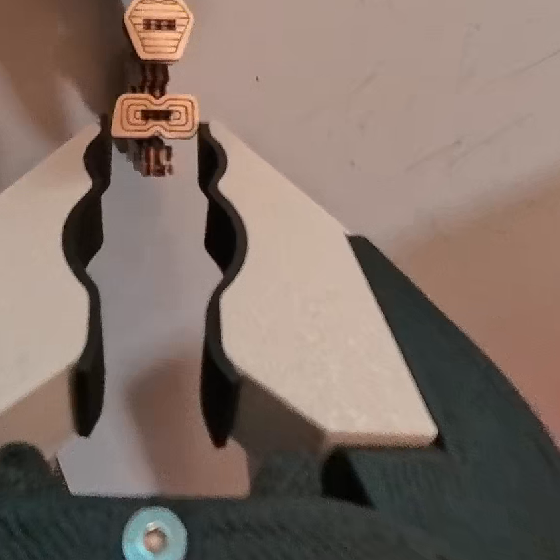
Please identify which of point (261, 209) and point (257, 133) is nearest the camera.
Point (261, 209)
how much behind point (444, 424) is point (272, 221)
0.024m
If you measured from the camera, would point (54, 350) or point (467, 101) be closer?
Point (54, 350)
What's the distance to point (465, 434) from the camera position?
0.074m
Between point (444, 424) and point (465, 434), what's the distance?
0.002m
